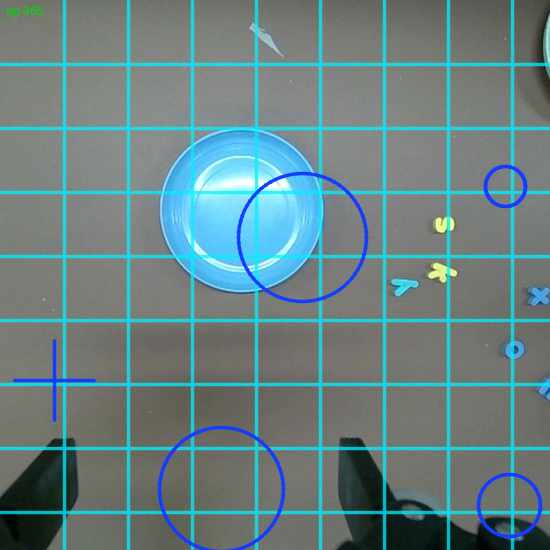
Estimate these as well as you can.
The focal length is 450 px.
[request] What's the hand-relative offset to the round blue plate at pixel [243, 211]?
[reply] 0.017 meters right, 0.113 meters up and 0.401 meters forward.
